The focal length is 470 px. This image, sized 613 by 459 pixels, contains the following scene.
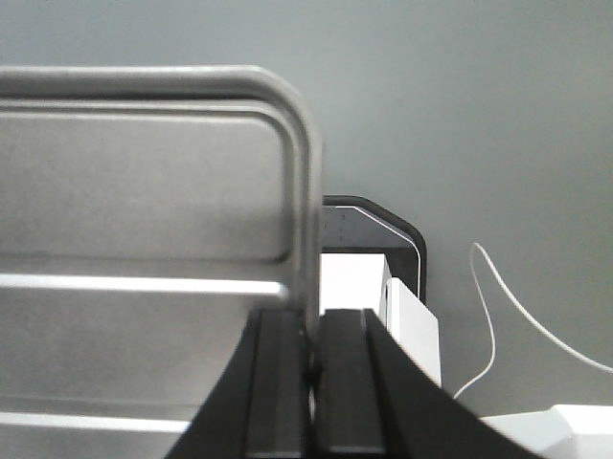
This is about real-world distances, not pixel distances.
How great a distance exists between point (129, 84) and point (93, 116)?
0.54 inches

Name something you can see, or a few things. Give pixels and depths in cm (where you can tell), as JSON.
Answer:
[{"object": "white cable", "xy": [510, 295]}, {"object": "tray", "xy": [145, 191], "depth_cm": 12.4}]

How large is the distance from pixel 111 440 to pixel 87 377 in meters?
0.02

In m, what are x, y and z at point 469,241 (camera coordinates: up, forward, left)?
(-0.063, 1.051, -0.366)

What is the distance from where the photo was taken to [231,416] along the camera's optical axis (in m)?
0.08

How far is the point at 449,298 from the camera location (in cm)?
108.6

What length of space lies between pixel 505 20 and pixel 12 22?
1.13 metres

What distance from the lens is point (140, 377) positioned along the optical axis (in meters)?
0.13

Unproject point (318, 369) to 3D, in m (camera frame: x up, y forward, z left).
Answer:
(-0.033, 0.098, -0.003)

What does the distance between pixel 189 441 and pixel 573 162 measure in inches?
43.14

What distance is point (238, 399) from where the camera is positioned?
0.08m

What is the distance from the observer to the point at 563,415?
424 millimetres

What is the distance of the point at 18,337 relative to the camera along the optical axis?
13.5 cm

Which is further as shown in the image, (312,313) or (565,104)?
(565,104)

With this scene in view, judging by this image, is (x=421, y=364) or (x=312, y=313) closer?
(x=312, y=313)

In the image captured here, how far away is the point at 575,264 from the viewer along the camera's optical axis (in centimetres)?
103.7

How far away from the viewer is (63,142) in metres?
0.12

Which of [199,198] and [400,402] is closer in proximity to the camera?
[400,402]
